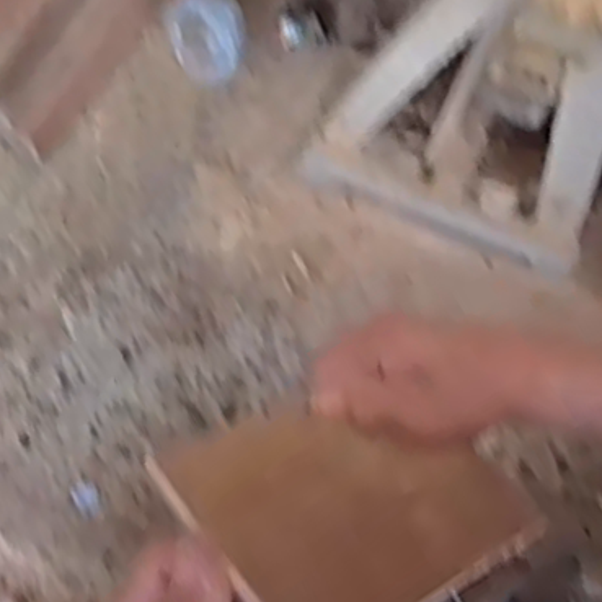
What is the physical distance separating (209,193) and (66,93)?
285 millimetres

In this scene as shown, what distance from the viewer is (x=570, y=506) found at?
1.448 m

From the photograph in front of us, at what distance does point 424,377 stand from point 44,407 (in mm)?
1018

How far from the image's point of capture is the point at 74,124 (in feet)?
4.964

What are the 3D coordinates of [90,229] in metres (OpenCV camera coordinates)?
(-0.334, -0.114, 1.496)

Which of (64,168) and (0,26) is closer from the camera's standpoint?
(0,26)

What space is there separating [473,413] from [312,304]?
99.4 cm

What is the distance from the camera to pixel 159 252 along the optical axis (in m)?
1.499

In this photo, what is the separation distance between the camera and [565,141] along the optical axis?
1.113 m

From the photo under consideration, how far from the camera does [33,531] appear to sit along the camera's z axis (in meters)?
1.383

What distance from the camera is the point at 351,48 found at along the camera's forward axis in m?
1.534

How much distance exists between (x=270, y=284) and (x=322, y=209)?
14.7 cm

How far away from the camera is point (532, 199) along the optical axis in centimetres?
137.5

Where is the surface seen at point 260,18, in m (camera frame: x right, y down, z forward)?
(-0.070, -0.488, 1.620)

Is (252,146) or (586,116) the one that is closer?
(586,116)

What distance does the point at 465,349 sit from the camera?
20.02 inches

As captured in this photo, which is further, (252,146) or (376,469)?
(252,146)

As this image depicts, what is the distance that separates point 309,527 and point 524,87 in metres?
0.409

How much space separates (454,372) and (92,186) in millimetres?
1106

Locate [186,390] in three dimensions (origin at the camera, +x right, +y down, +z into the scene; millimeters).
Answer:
(-172, 134, 1440)

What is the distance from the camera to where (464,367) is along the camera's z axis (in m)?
0.507

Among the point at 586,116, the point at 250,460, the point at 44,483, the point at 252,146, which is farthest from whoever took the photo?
the point at 252,146

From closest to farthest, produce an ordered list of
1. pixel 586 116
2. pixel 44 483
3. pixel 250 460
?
pixel 250 460 < pixel 586 116 < pixel 44 483
